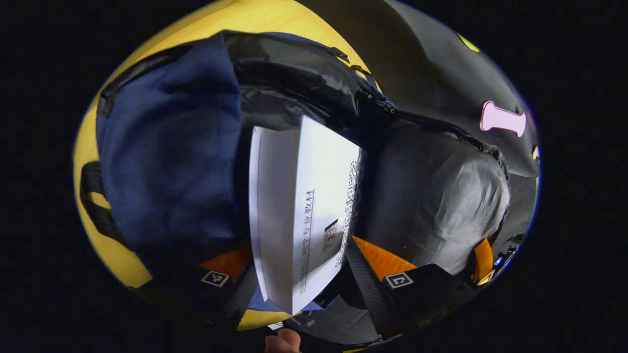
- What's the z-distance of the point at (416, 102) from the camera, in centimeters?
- Around 32.1cm
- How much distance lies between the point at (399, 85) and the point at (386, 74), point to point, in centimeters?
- Around 4.8cm
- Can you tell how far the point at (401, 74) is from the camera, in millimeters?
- Around 268mm
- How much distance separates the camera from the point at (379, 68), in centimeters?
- Around 28.0cm
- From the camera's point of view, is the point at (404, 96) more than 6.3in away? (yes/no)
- Yes
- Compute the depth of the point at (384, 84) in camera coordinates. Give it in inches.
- Around 12.5in
